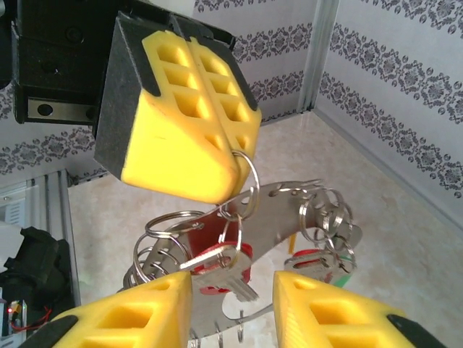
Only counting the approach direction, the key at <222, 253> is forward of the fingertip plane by 0.5 inches.
